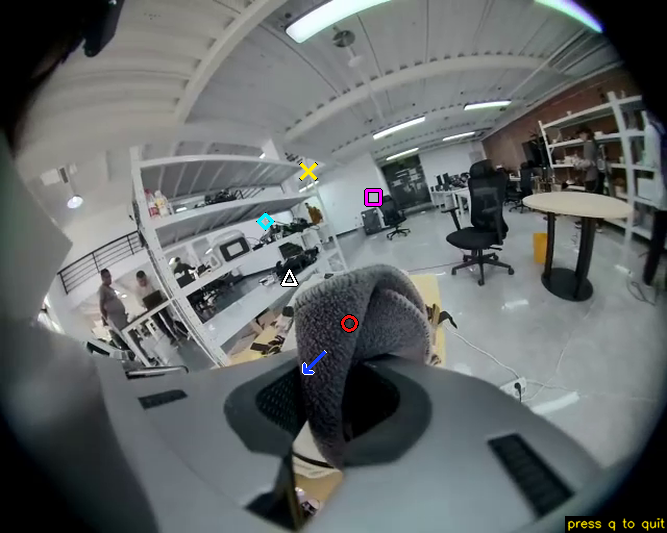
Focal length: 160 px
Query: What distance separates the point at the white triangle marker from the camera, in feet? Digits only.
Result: 5
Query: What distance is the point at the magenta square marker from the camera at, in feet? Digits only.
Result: 16
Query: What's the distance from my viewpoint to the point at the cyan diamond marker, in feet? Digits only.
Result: 13
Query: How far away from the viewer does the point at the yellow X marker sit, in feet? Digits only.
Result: 7
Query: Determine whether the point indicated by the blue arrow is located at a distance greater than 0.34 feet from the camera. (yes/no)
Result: no
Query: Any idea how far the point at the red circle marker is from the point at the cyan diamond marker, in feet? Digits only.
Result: 15
